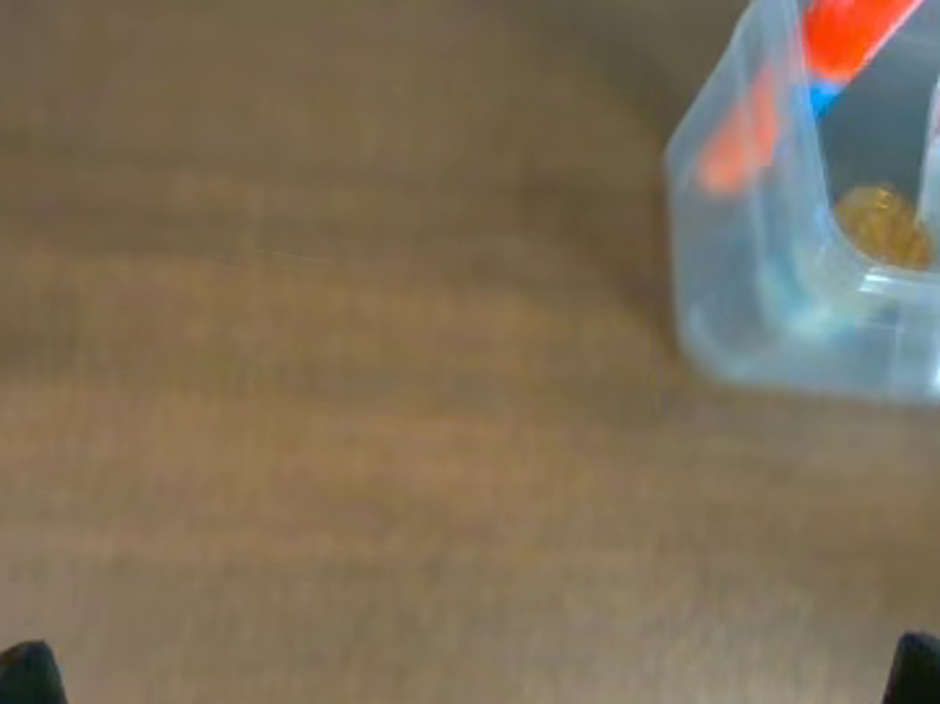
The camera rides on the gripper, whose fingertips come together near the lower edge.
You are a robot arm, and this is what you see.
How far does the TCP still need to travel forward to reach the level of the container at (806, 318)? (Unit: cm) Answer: 16.7
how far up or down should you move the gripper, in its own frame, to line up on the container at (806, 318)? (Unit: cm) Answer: down: 2.1
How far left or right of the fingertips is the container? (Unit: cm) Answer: right: 9.8
